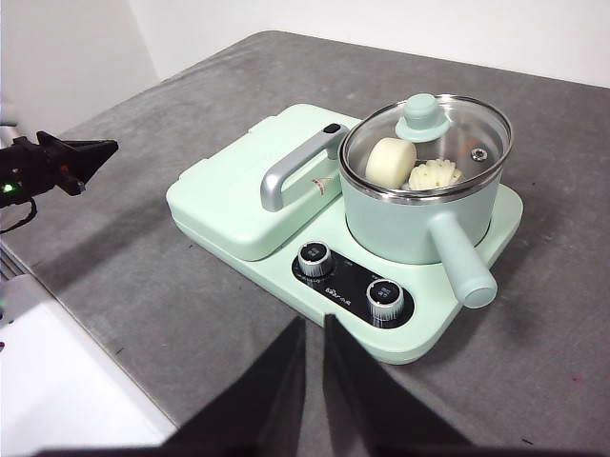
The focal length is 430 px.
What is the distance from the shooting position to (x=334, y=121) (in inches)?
22.49

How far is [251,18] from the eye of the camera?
1.145 m

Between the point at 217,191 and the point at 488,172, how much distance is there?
291 millimetres

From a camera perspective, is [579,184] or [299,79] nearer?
[579,184]

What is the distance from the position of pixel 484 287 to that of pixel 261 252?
225 millimetres

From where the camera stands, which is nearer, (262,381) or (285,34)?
(262,381)

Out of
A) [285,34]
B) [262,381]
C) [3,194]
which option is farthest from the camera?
[285,34]

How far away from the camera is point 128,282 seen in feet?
1.770

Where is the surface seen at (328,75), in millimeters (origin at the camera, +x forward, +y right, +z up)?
(879, 32, 310)

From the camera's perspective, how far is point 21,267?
1.948ft

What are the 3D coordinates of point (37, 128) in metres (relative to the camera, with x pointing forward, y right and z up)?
(1.404, -0.894, 0.323)

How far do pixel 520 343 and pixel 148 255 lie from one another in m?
0.450

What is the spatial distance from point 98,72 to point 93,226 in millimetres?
1070

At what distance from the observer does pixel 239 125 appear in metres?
0.784

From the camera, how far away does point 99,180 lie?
2.347ft

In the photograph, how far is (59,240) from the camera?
0.619m

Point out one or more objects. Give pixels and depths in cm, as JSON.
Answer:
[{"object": "table", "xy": [163, 315], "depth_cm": 49.3}, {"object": "lidded steamer", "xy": [424, 190], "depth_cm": 36.2}, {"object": "cooker", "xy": [238, 214], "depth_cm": 46.5}]

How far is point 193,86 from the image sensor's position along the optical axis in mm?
935
